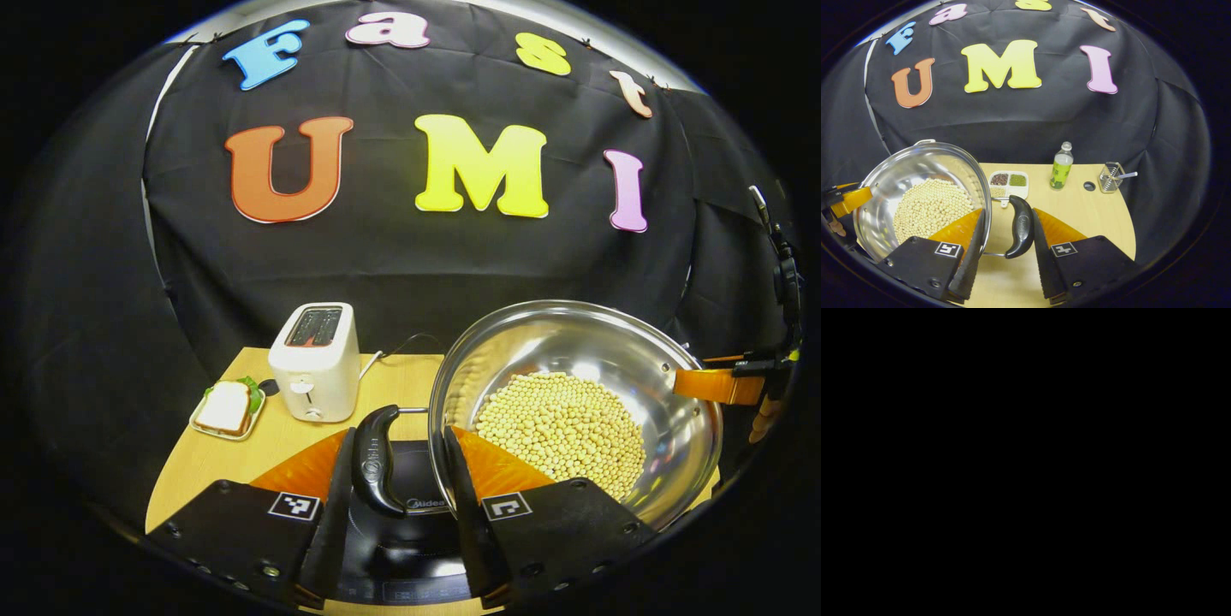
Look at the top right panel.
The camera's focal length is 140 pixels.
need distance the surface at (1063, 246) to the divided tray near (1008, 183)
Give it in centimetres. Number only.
46.7
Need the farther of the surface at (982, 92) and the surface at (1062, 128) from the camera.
surface at (1062, 128)
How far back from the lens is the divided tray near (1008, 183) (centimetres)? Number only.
51.8
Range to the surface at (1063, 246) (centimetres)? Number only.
6.5
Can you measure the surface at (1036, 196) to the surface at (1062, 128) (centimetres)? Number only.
39.6
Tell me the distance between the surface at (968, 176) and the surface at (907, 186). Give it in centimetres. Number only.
14.5
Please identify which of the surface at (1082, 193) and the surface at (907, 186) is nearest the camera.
surface at (907, 186)
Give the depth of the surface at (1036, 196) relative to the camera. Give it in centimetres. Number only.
48.6
